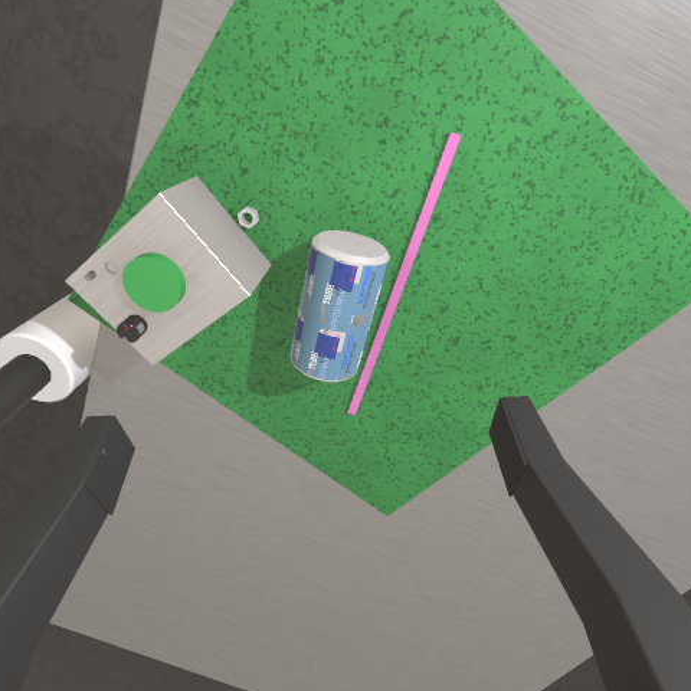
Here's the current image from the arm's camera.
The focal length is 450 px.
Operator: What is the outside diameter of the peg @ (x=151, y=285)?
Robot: 4.7 centimetres
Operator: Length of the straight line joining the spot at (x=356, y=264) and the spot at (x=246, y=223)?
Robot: 11.8 centimetres
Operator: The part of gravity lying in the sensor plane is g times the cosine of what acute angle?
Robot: 59 deg
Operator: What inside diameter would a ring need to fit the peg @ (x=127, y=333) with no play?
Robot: 1.9 centimetres
